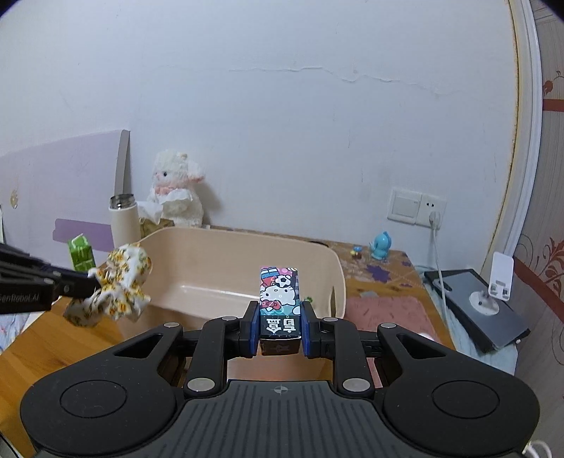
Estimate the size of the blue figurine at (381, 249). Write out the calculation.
Real span ~ 6.4 cm
Endpoints: (378, 234), (383, 259)
Span in pixels = sqrt((383 - 378)**2 + (259 - 234)**2) = 25 px
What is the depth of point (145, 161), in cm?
68.9
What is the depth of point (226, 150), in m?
0.657
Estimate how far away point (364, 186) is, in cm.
65.8
